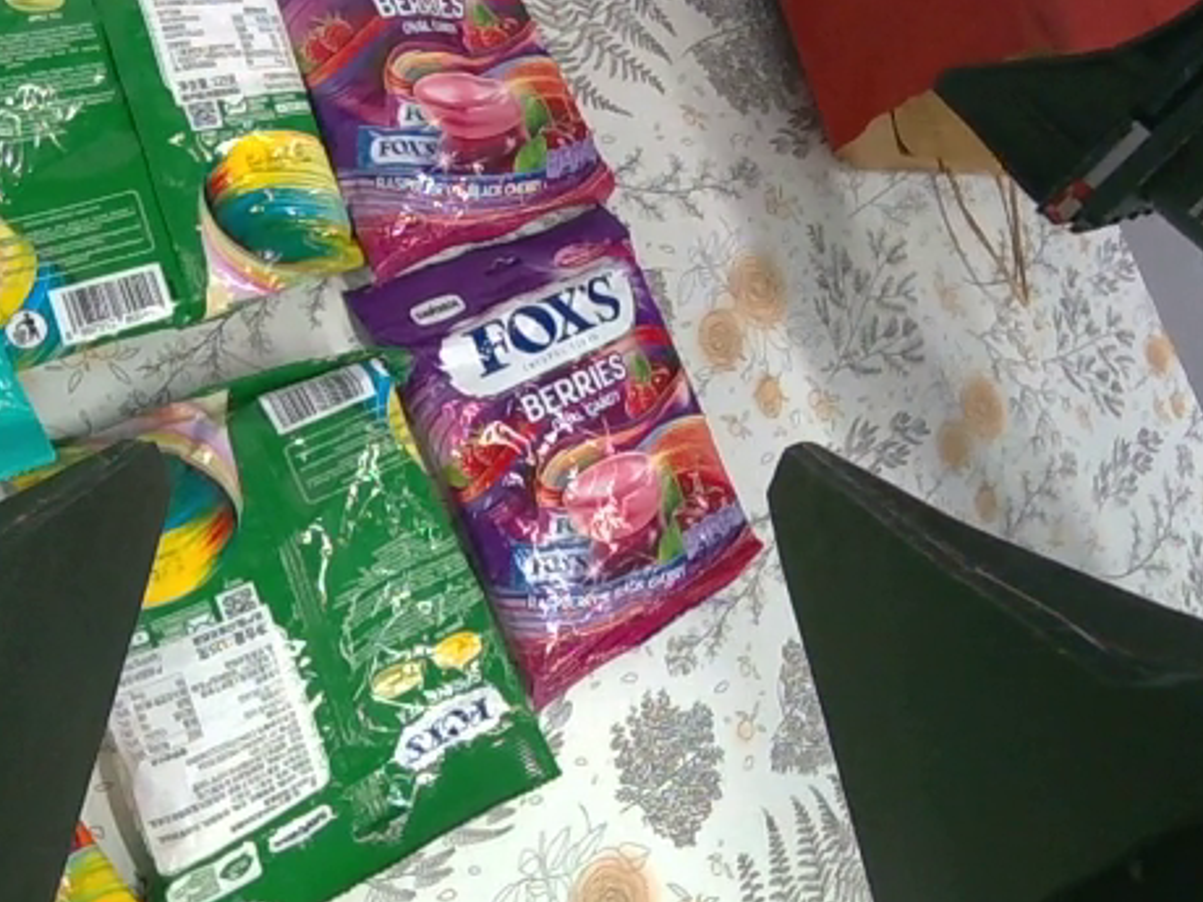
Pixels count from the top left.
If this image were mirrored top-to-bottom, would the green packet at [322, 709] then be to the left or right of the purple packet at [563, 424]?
Left.
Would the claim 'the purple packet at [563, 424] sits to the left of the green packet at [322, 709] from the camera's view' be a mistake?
Yes.
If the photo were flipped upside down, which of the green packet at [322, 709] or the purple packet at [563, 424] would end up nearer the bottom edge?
The purple packet.
